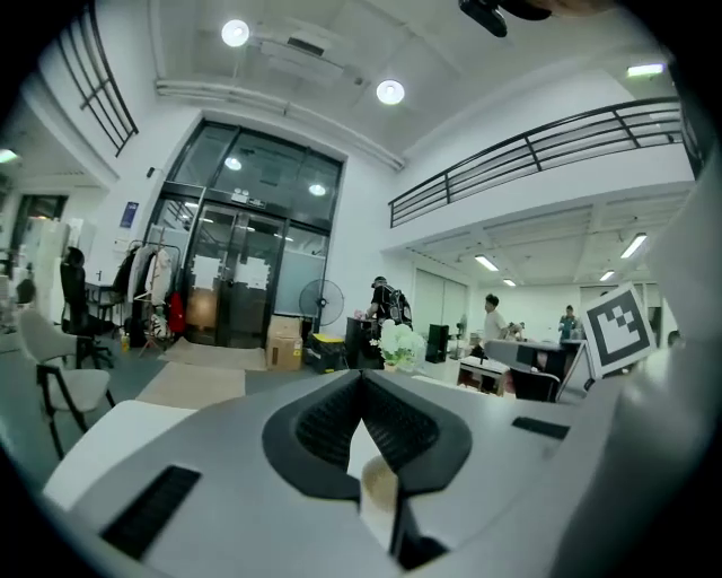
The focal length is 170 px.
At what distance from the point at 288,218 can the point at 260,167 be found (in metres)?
1.402

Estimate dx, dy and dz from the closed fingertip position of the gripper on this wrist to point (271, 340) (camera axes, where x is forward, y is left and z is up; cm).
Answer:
(215.1, 127.7, -71.9)

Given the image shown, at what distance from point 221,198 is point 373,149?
3.682 metres

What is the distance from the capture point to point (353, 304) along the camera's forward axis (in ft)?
11.983

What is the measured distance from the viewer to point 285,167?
10.649ft

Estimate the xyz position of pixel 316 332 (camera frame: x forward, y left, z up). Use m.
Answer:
(3.292, 0.851, -0.906)

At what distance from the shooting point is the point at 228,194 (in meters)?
2.550

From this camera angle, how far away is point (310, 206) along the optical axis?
3.556m

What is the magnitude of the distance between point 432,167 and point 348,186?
1.987 metres

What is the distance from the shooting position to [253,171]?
9.478 ft

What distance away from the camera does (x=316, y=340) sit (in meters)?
2.514

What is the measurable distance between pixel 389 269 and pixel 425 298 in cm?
180.0

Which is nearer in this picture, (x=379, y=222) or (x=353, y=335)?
(x=353, y=335)

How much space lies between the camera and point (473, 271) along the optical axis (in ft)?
18.656

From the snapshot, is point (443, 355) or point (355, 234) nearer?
point (355, 234)

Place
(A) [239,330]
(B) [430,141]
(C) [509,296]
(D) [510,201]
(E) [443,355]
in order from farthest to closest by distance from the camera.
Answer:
(C) [509,296]
(E) [443,355]
(B) [430,141]
(A) [239,330]
(D) [510,201]

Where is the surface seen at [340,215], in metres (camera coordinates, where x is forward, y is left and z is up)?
(3.535, 0.414, 1.558)

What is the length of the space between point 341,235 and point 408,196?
6.250 feet

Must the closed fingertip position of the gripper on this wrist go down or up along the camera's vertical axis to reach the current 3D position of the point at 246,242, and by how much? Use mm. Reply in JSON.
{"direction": "up", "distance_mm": 893}

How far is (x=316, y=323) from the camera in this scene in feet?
10.864

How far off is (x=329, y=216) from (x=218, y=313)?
10.061ft

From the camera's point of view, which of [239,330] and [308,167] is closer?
[239,330]

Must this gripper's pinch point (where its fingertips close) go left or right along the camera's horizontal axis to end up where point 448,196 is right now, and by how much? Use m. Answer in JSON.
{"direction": "right", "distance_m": 1.640}

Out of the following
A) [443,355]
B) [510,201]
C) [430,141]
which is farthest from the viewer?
[443,355]

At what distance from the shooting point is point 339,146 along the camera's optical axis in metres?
3.507

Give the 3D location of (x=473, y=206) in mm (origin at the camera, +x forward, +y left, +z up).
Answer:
(2229, -1765, 1257)

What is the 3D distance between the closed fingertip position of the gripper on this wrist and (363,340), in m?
2.798
